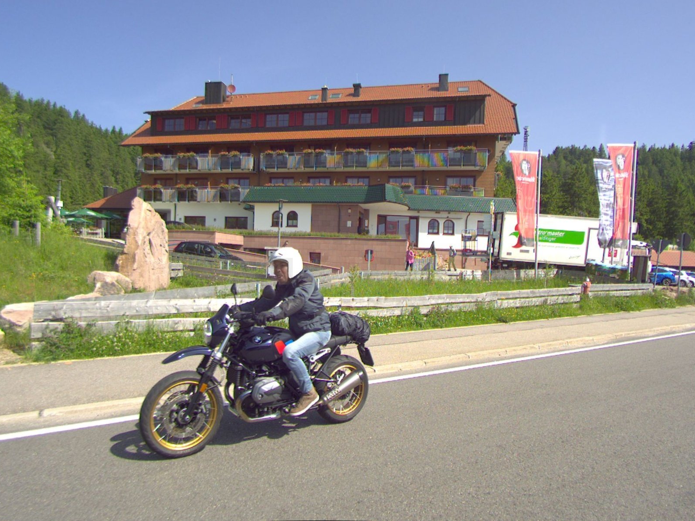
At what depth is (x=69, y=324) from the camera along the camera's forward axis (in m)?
5.89

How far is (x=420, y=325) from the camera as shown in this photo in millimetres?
9446

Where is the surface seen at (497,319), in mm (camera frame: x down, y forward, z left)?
(1415, 10863, -3720)

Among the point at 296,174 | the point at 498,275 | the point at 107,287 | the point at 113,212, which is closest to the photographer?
the point at 107,287

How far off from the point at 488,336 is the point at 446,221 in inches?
1346

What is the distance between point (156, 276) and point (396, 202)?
22.9 meters

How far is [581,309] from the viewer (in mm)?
13395

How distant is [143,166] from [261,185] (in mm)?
15438

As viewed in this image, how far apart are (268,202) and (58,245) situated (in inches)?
923

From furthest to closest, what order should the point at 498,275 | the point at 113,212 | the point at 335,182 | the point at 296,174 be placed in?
the point at 113,212 → the point at 296,174 → the point at 335,182 → the point at 498,275

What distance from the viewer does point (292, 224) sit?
33466mm

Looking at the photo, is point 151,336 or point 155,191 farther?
point 155,191

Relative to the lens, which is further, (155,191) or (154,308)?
(155,191)

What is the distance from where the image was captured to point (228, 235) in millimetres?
28750

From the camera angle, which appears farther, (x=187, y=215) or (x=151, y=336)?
(x=187, y=215)

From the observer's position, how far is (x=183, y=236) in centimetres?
2709

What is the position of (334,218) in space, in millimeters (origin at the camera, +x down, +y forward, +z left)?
(-3086, 32810, 1039)

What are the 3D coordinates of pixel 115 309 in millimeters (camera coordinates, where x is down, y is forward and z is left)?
(725, 6349, 3549)

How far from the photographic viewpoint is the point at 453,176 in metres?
38.2

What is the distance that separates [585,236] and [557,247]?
156cm

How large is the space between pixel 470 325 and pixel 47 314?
8.10m

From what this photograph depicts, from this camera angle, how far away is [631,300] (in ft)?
52.3

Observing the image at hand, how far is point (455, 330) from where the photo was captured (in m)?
9.04
